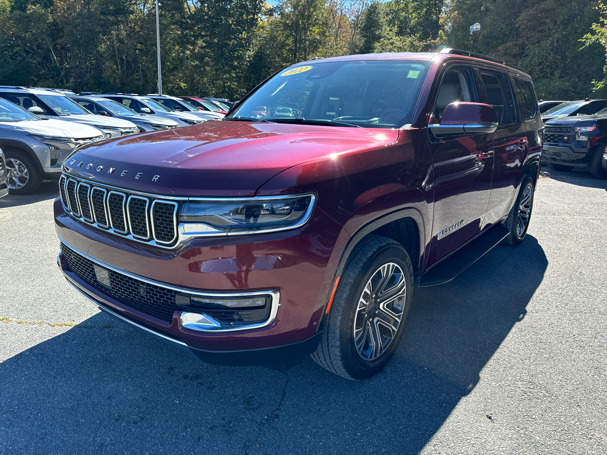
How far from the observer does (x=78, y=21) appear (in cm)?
3666

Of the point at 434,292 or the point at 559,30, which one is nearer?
the point at 434,292

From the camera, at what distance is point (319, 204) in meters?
2.03

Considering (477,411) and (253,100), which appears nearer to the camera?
(477,411)

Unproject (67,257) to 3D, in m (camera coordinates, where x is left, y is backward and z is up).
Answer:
(1.55, -2.85, -0.20)

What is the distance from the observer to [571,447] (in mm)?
2197

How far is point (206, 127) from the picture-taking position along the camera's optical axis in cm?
307

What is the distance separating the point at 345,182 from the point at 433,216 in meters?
1.02

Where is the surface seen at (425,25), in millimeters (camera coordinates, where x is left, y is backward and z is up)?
(-17825, -63312, 29432)

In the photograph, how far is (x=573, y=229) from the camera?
6.23 metres

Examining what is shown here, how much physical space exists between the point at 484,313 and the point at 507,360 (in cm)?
72

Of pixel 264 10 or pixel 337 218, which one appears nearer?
pixel 337 218

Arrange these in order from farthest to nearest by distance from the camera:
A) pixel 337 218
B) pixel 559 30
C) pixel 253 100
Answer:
pixel 559 30, pixel 253 100, pixel 337 218

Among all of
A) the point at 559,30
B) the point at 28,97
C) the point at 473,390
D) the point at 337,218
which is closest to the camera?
the point at 337,218

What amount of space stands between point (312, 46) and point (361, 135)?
1358 inches

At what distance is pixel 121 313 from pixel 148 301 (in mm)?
252

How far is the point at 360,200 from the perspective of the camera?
2.24 m

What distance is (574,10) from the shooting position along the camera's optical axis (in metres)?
25.3

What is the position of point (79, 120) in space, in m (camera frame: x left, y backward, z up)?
(4.68, -9.08, 2.23)

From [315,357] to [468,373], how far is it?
1.07 metres

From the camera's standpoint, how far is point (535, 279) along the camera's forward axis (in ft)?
14.4

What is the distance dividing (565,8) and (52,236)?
30.5 metres

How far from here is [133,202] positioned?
6.98 ft
